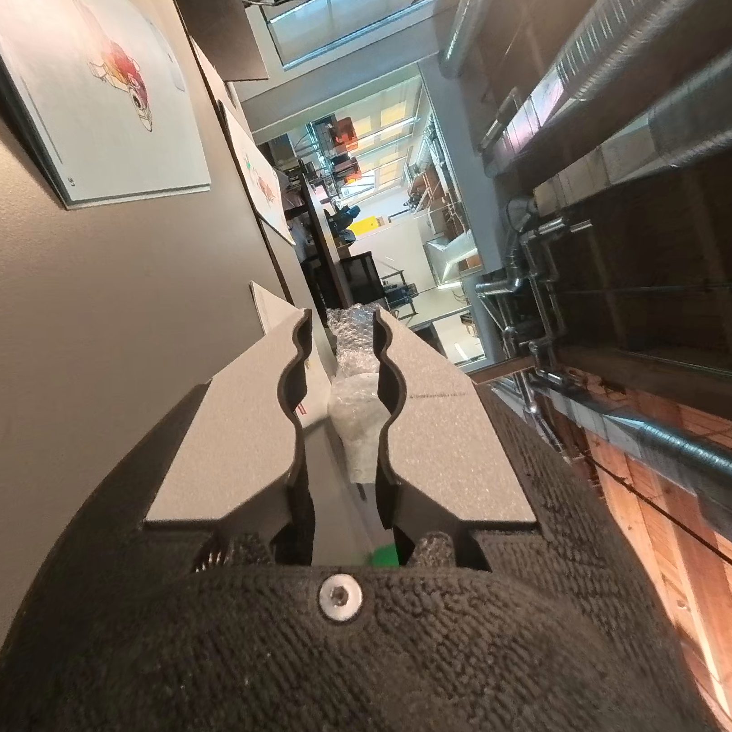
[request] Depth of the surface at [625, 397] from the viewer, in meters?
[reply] Roughly 4.56 m
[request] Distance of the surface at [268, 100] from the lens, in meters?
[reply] Roughly 4.44 m
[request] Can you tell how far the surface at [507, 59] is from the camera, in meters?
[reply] Roughly 3.90 m
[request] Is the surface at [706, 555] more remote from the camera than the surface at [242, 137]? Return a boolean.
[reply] True
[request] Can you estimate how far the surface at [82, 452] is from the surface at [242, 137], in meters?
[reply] Roughly 0.44 m
